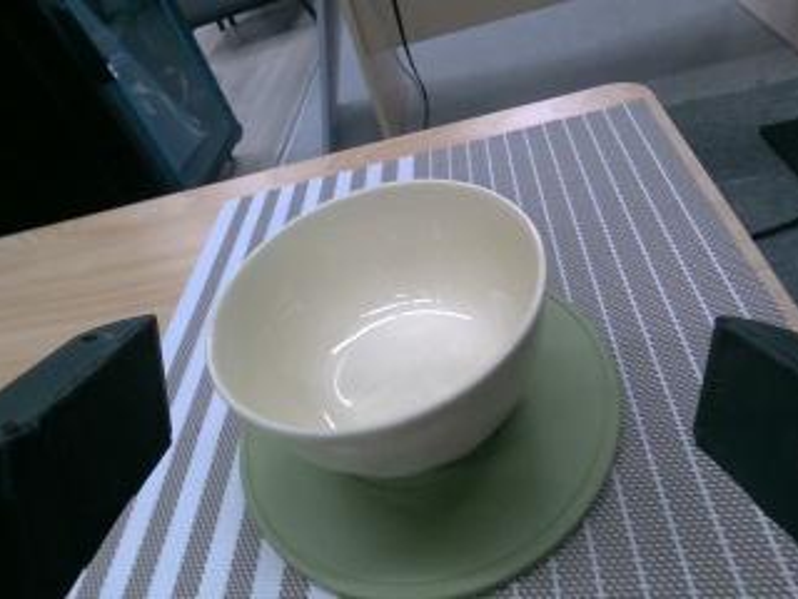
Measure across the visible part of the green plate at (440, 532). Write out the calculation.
True span ≈ 13.9 cm
Opposite edges: (277, 548), (619, 398)
Span in pixels = √((619 - 277)² + (548 - 398)²) = 373 px
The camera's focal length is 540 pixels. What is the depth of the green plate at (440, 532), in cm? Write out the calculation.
Distance from the camera = focal length · true span / span in pixels = 540 · 13.9 / 373 = 20.1 cm
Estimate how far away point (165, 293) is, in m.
0.350
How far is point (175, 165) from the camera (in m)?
1.586
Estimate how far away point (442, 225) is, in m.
0.226
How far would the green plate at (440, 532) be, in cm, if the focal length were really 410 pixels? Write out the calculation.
Distance from the camera = focal length · true span / span in pixels = 410 · 13.9 / 373 = 15.3 cm
